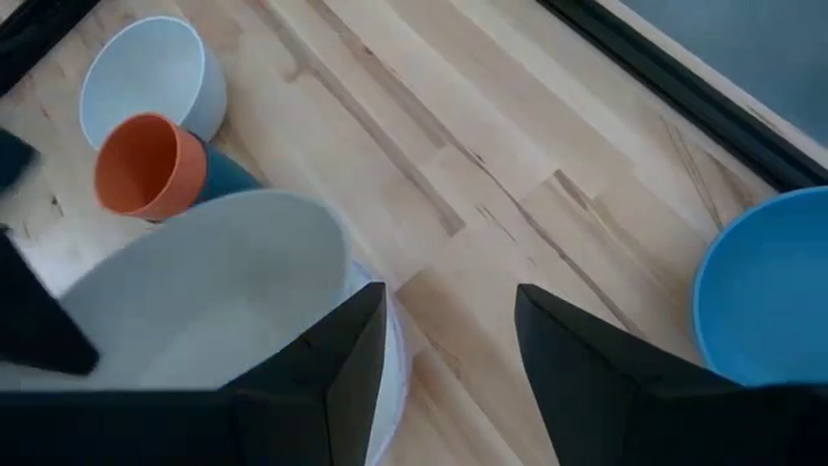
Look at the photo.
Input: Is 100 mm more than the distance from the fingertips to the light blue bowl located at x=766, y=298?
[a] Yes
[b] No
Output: [b] No
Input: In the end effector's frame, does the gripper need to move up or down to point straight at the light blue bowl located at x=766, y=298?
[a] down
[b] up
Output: [a] down
